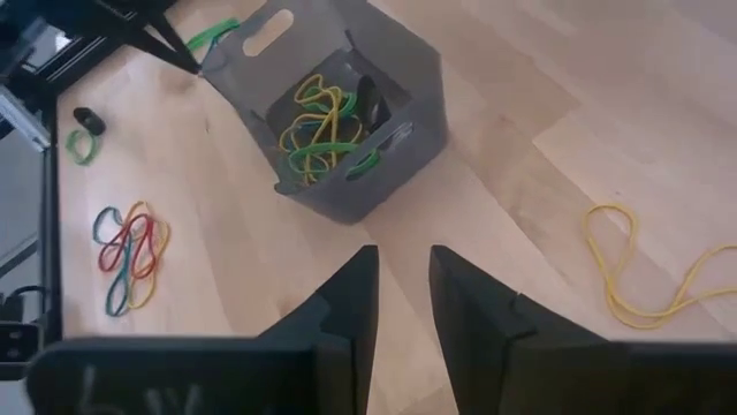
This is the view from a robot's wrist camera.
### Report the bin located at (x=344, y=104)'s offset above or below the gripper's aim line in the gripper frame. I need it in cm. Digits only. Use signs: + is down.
-2.4

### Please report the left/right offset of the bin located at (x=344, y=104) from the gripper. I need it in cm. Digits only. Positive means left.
+3.0

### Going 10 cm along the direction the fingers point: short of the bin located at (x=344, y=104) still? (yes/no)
Yes

